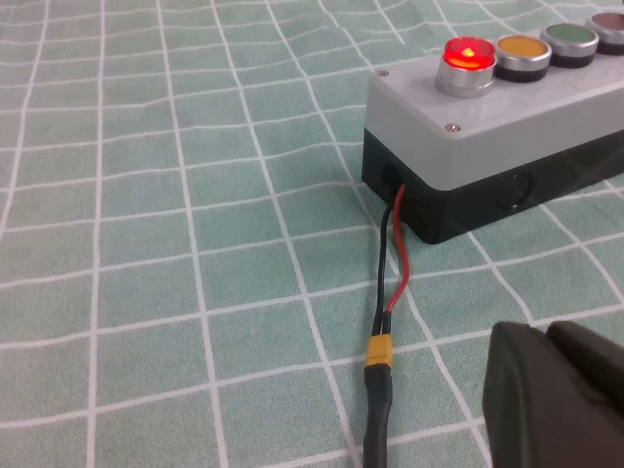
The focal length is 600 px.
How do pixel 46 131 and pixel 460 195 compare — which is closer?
pixel 460 195

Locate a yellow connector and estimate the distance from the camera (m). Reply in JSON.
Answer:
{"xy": [379, 350], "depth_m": 0.250}

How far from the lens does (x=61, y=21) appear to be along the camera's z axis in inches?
20.44

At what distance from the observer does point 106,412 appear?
0.238m

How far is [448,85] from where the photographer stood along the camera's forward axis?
0.954 ft

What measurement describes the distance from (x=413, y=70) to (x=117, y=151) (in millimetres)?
187

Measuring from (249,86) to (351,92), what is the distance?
7.5 centimetres

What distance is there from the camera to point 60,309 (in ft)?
0.912

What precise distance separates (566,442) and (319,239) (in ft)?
0.792

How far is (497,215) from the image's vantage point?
321 mm

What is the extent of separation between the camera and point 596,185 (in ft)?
1.141

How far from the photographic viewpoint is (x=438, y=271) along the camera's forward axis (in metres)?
0.298

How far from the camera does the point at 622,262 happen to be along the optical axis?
0.986ft

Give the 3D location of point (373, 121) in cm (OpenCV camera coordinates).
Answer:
(3.3, -5.9, 31.8)

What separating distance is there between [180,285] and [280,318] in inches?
2.12

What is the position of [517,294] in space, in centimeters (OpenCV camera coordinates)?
(9.7, 2.9, 28.5)

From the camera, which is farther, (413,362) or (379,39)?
(379,39)

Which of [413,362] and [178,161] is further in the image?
[178,161]
